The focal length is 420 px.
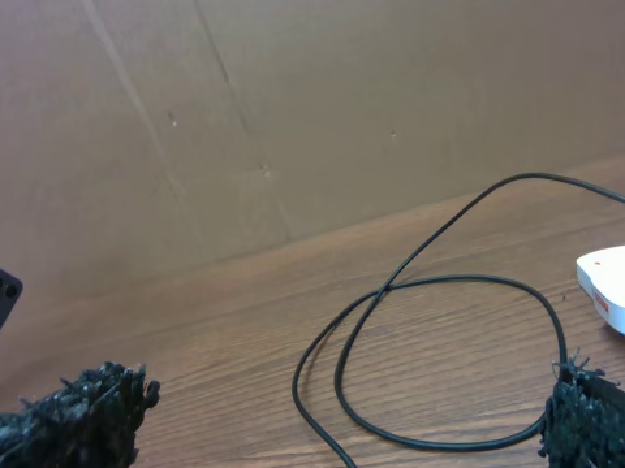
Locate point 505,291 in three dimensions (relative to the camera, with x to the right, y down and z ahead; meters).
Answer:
(0.183, 0.055, 0.383)

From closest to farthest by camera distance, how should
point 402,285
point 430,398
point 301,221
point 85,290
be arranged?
point 430,398 < point 402,285 < point 301,221 < point 85,290

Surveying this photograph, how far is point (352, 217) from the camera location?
644mm

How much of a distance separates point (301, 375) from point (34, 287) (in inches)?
24.44

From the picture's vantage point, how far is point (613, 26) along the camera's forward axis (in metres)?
0.48

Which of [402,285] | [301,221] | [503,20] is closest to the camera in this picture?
[402,285]

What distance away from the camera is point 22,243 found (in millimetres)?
746

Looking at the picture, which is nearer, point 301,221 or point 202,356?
point 202,356

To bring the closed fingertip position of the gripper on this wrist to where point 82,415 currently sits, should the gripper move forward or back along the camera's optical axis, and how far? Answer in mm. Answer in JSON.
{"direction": "back", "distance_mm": 18}

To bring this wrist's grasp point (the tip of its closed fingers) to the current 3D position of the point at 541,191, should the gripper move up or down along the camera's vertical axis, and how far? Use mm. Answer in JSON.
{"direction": "up", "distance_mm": 90}

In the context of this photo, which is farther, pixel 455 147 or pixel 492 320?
pixel 455 147

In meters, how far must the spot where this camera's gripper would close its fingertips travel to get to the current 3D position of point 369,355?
0.30

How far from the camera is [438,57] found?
0.53 metres

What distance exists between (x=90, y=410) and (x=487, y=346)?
318mm

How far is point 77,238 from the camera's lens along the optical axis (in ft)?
2.39

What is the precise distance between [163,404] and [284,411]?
0.14 m

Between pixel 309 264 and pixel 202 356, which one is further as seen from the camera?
pixel 309 264

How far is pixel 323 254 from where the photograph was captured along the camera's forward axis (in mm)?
593

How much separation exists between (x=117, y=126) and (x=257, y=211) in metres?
0.23

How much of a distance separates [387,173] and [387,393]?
35.4 cm

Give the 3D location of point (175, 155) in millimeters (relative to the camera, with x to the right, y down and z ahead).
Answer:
(-201, -116, 642)

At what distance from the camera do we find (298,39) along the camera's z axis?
54.8 cm

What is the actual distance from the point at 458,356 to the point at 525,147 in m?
0.36

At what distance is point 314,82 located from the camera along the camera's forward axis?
0.57m

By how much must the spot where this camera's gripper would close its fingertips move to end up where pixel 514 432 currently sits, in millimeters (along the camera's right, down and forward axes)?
(123, 94, 167)

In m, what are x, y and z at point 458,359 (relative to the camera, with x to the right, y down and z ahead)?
(0.119, 0.102, 0.333)

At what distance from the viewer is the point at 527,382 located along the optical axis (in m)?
0.29
